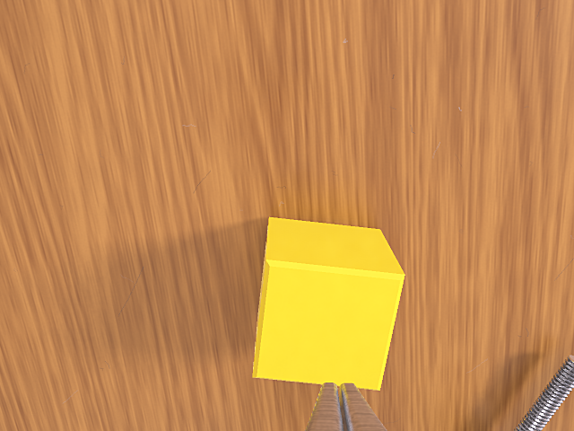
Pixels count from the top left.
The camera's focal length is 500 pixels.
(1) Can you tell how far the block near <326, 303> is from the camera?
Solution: Around 150mm
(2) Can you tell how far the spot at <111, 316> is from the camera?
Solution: Around 198mm
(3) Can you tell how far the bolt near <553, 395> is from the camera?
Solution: Around 197mm
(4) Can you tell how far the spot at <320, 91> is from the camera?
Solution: Around 171mm
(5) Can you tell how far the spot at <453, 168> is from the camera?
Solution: Around 180mm
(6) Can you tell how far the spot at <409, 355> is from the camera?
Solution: Around 205mm
